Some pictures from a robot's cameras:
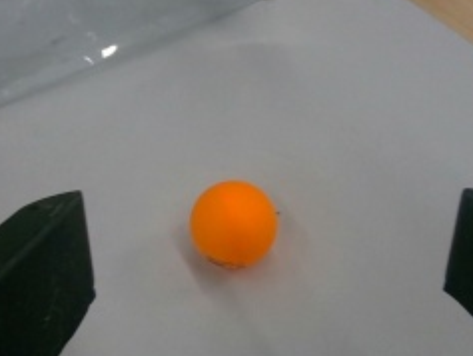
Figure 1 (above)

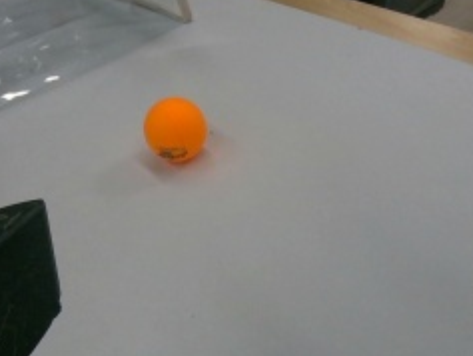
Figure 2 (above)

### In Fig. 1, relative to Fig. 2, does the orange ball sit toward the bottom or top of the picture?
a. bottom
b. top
a

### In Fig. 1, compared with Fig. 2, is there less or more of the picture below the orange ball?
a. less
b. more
a

